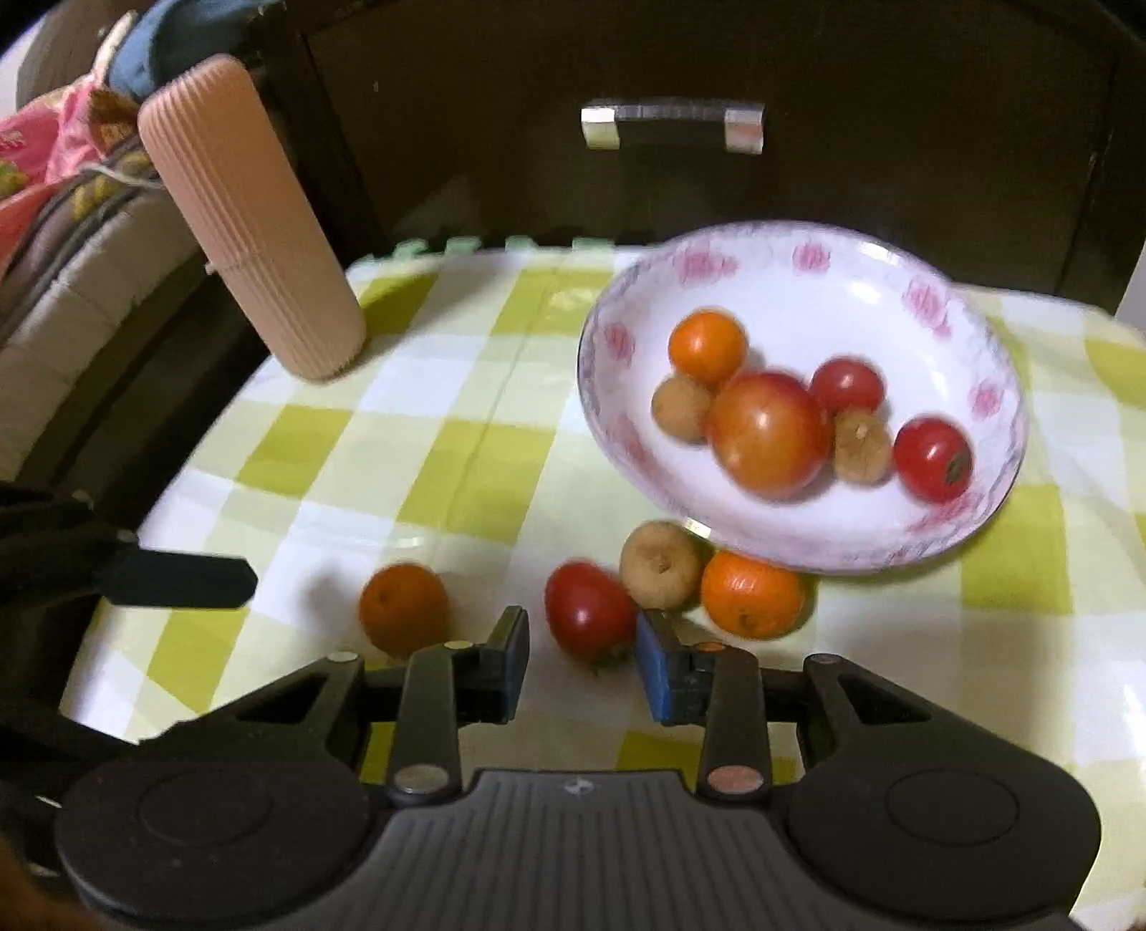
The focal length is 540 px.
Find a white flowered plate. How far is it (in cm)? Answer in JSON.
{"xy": [824, 251], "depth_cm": 22.7}
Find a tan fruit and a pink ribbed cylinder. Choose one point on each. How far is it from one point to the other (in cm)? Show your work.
Tan fruit: at (661, 564), depth ≈ 16.4 cm
Pink ribbed cylinder: at (251, 237), depth ≈ 19.5 cm
Gap across the image ≈ 23.1 cm
Depth gap = 19.5 - 16.4 = 3.1 cm
Total distance = √(gap across the image² + depth gap²) = √(23.1² + 3.1²) = 23.3 cm
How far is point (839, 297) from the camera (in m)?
0.23
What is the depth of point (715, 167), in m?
0.24
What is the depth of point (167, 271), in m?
0.25
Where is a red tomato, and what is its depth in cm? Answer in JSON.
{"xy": [591, 620], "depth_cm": 14.1}
